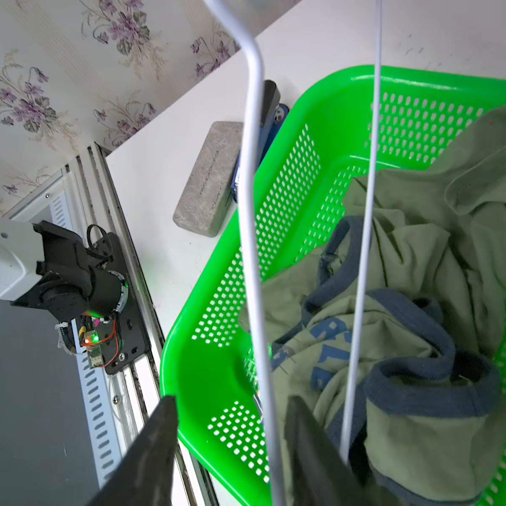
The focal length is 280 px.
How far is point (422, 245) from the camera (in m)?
0.240
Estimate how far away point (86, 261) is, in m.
0.338
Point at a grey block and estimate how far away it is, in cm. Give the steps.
Pixel: (201, 208)
Edges: (192, 231), (236, 122)
Size in pixels = √((236 − 192)² + (231 − 122)²) = 118 px
Real size ≈ 16.1 cm
Distance from the camera = focal length × real size / size in pixels = 280 × 16.1 / 118 = 38.2 cm
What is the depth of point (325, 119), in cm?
31.8
